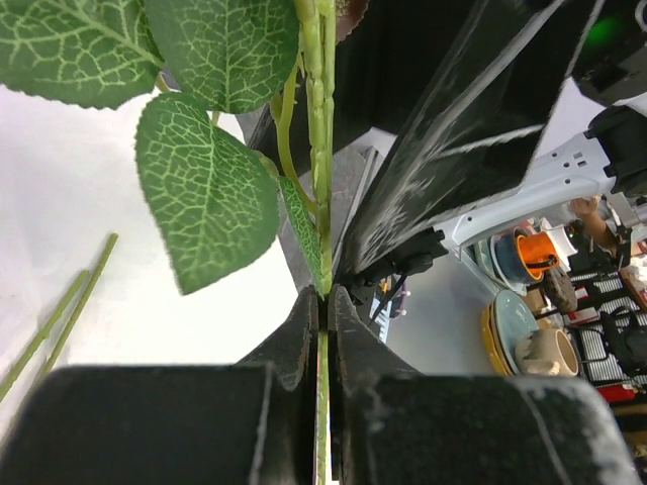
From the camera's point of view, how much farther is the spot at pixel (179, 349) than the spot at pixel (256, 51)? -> Something like 269 millimeters.
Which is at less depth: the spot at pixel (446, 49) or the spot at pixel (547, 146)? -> The spot at pixel (446, 49), by the look of it.
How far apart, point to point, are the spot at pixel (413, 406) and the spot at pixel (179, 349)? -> Estimated: 369 millimeters.
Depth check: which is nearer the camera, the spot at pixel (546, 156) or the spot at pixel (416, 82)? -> The nearer one is the spot at pixel (416, 82).
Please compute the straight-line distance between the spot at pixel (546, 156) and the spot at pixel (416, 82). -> It's about 360 millimeters.
